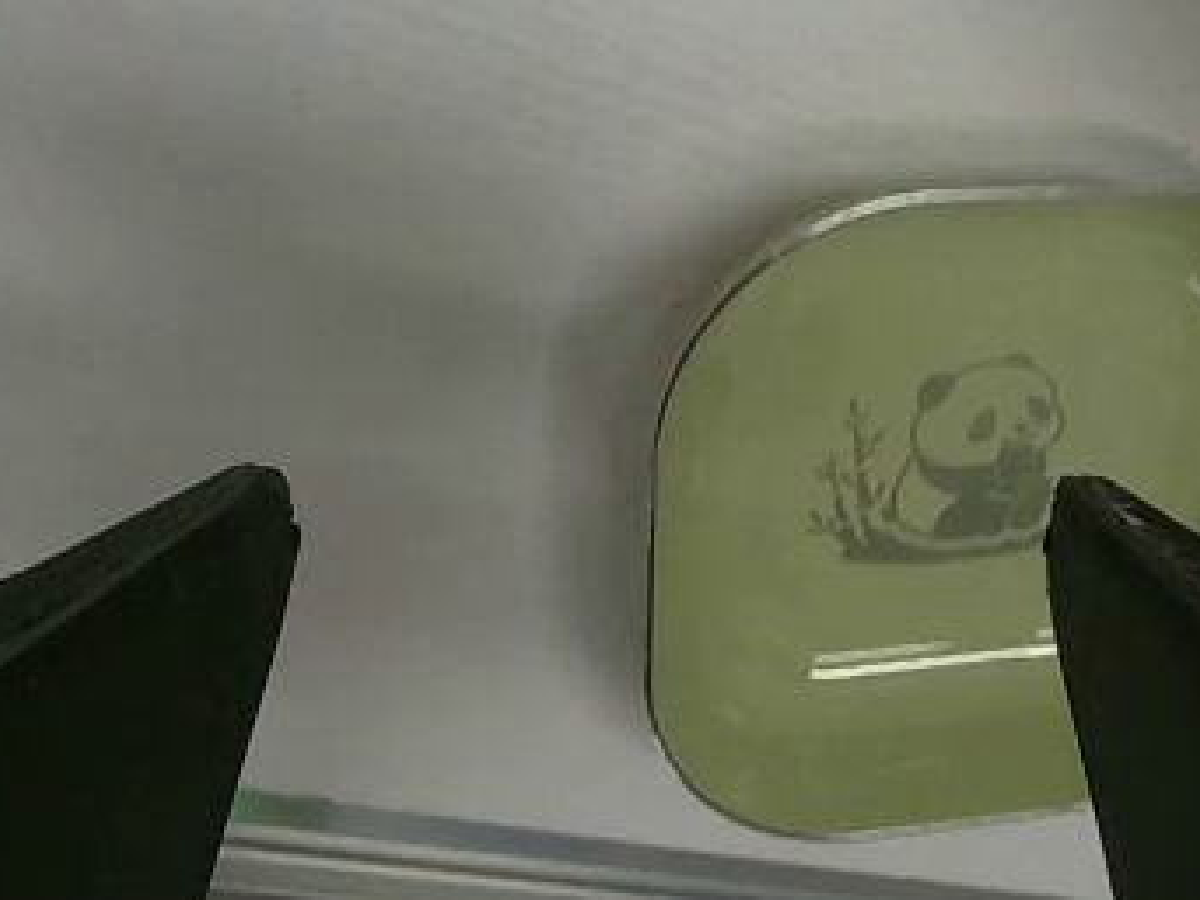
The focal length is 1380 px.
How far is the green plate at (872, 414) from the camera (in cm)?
30.0
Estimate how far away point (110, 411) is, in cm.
25.1
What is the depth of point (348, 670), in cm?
28.5
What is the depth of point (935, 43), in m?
0.254
